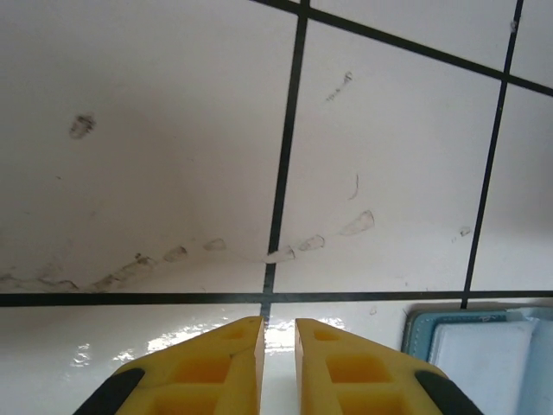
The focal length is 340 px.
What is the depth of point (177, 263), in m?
0.111
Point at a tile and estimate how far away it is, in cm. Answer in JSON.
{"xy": [392, 134], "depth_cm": 13.3}
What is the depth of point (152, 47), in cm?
10.0
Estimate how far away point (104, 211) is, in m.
0.101
